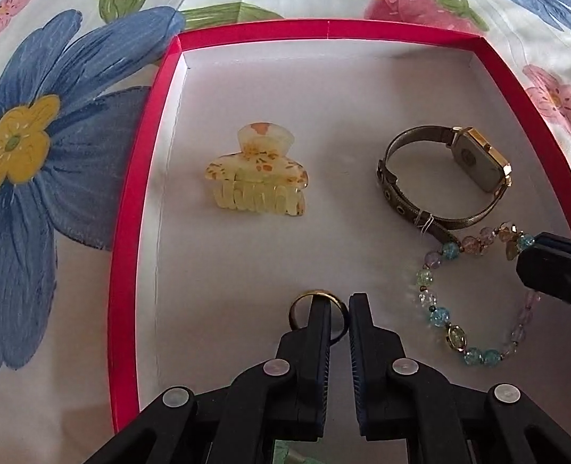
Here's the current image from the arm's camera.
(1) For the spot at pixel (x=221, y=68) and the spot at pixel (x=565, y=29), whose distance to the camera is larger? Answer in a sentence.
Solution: For the spot at pixel (x=221, y=68) versus the spot at pixel (x=565, y=29), the deeper object is the spot at pixel (x=565, y=29).
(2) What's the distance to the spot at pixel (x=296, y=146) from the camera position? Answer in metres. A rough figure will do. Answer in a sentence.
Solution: The depth at the spot at pixel (x=296, y=146) is 0.16 meters.
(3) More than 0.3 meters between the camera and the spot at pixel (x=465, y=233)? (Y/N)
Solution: N
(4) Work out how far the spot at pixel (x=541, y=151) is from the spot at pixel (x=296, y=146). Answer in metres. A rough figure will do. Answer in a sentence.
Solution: The actual distance between the spot at pixel (x=541, y=151) and the spot at pixel (x=296, y=146) is close to 0.14 meters.
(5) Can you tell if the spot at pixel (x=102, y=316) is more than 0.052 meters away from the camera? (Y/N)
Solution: Y
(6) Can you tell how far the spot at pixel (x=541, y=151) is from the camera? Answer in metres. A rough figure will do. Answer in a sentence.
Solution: From the lens, the spot at pixel (x=541, y=151) is about 0.14 meters away.
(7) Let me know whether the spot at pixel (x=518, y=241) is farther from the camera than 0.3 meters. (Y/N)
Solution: N
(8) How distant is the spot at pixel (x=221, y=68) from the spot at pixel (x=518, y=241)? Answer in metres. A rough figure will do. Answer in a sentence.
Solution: From the spot at pixel (x=518, y=241) to the spot at pixel (x=221, y=68) it is 0.19 meters.
